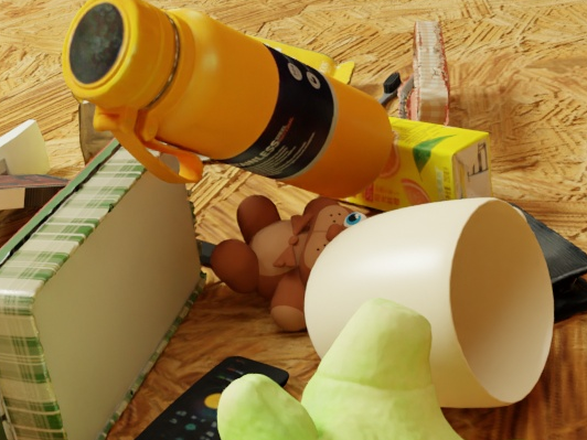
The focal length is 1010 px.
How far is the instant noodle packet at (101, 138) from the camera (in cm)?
90.7
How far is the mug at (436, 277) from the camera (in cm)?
50.9
